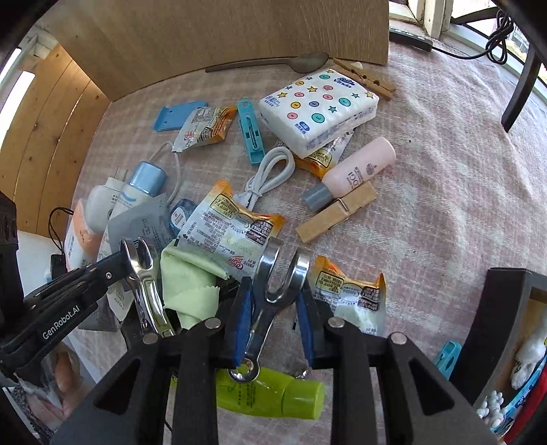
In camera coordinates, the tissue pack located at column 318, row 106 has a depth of 117 mm.
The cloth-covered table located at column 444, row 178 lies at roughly 116 mm from the camera.
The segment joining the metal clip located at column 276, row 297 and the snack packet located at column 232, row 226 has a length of 55 mm.
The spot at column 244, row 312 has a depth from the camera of 90 mm.
